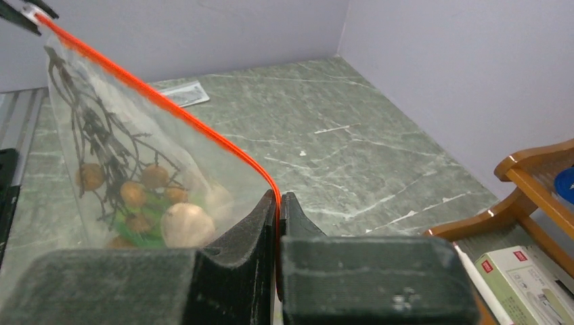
the point at [267, 20] vs the wooden rack seen at [528, 163], which is further away
the point at [267, 20]

Which one's further back, the point at [294, 107] or the point at [385, 189]?
the point at [294, 107]

Now determine: the point at [355, 112] or the point at [406, 182], which is farther from the camera?
the point at [355, 112]

How far is the point at [429, 82] from where the picture was taken? I need it in inches.
22.8 inches

